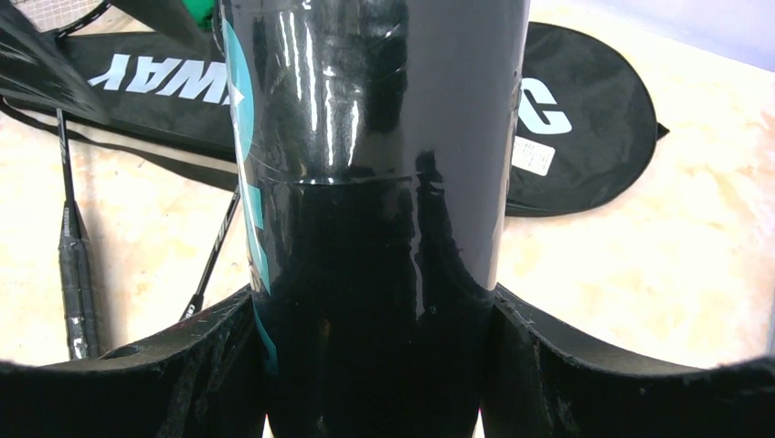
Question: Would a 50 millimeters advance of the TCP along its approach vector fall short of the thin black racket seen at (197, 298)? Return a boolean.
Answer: True

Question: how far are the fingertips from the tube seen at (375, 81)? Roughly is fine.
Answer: 94 millimeters.

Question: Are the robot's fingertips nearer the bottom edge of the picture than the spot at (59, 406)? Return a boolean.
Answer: False.

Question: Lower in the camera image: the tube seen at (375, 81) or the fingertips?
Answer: The fingertips.

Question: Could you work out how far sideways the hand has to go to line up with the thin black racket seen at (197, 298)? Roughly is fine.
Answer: Left: 166 millimeters.

